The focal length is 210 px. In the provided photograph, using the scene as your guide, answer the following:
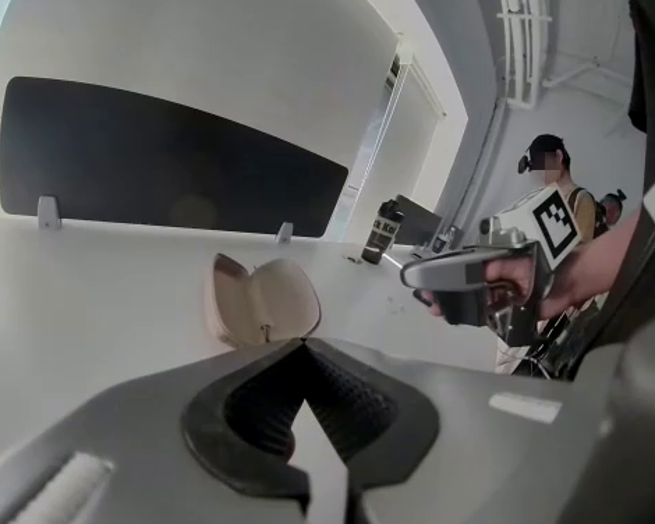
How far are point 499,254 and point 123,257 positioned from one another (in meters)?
0.482

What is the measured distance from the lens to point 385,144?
100.7 centimetres

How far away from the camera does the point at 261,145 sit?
0.385 meters

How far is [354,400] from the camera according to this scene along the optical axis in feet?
0.237

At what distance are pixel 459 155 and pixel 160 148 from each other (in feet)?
6.072

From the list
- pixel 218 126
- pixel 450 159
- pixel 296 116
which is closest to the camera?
pixel 218 126

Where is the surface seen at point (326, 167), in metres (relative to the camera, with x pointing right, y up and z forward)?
(0.001, 0.254, 0.533)

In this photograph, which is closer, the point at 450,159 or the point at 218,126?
the point at 218,126

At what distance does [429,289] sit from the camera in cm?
19.7

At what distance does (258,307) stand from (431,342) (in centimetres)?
34.3

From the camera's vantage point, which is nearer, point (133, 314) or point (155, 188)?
point (133, 314)

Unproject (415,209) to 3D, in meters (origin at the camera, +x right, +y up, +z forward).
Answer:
(0.462, 0.264, 1.035)

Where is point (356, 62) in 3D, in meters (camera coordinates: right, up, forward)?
(0.129, 0.764, 0.607)

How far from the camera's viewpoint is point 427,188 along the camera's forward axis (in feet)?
4.877

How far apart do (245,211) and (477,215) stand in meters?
3.110

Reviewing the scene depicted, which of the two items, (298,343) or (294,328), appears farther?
(294,328)

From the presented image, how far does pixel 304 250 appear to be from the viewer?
57.8 cm

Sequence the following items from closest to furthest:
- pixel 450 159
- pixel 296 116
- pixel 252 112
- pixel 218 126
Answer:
1. pixel 218 126
2. pixel 252 112
3. pixel 296 116
4. pixel 450 159

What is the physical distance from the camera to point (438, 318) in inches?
20.23

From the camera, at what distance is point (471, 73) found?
101.8 cm

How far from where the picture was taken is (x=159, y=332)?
18.8 cm

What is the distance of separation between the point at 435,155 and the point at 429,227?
2.007 ft

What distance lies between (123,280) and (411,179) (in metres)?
1.635
